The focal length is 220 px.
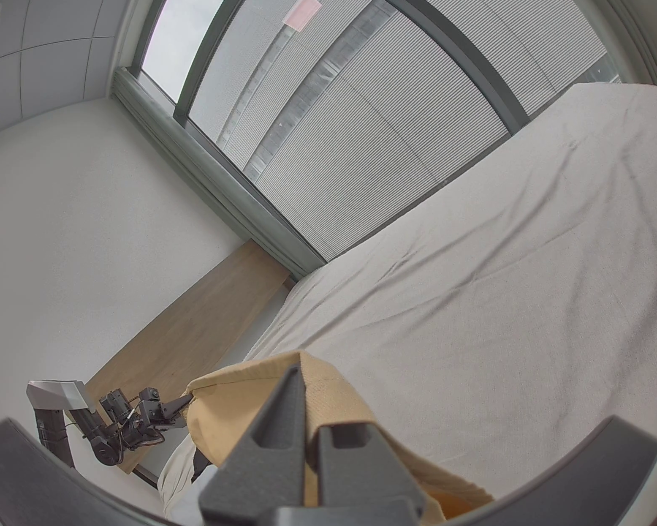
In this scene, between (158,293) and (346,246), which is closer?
(158,293)

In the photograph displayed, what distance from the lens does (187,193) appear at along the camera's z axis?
54.57 inches

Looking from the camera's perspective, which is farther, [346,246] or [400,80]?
[346,246]

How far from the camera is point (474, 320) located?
33.6 centimetres

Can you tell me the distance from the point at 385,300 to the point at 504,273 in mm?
314

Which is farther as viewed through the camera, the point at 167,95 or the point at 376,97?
the point at 167,95

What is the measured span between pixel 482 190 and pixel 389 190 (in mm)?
593

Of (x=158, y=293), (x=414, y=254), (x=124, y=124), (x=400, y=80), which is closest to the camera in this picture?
(x=414, y=254)

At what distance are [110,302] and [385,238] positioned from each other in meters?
1.40

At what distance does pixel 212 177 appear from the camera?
1268mm

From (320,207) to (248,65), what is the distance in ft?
3.33

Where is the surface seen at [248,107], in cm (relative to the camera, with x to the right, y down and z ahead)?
(-49.3, -98.5, 113.3)

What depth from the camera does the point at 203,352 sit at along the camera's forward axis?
96.9cm

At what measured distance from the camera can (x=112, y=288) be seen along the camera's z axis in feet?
2.67

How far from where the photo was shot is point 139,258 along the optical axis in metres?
0.98

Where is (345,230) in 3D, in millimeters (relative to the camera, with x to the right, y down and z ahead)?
(107, -205, 1375)

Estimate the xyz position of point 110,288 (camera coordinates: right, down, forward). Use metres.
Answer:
(-1.113, 0.152, 0.806)

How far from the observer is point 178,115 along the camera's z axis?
125.9 cm

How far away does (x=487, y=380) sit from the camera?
245 millimetres

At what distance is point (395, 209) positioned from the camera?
119.0 centimetres

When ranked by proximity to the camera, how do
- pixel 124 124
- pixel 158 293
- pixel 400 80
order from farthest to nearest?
pixel 124 124
pixel 158 293
pixel 400 80

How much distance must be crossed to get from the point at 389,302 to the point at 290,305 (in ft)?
2.59

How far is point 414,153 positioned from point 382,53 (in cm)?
52.9
